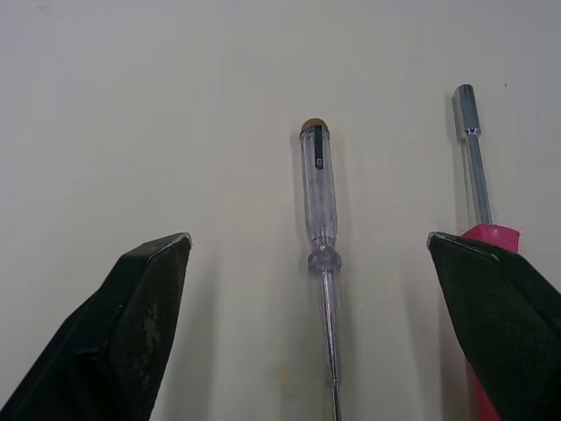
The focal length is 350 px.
[request] In this picture, how far from the camera is point (473, 116)? Answer in millimeters. A rough figure will do.
[reply] 172
[request] How far away from the viewer does point (472, 360) sit? Answer in millimeters. A rough figure will do.
[reply] 82
[request] which is nearer, point (156, 390) or point (329, 254)
[reply] point (156, 390)
[request] What's the straight distance from point (314, 119) over to point (302, 236)? Answer in millimeters. A rough figure will do.
[reply] 55
[request] In three-dimensional space, how far apart are point (472, 360) and point (329, 254)? Answer in millimeters. A rough figure will do.
[reply] 64
[request] How far is point (276, 358) from where the picture was taken? Answer in millimeters. A rough figure will do.
[reply] 129
[request] What's the depth of point (314, 119) in this frame? Answer in millimeters. A rough figure will do.
[reply] 162
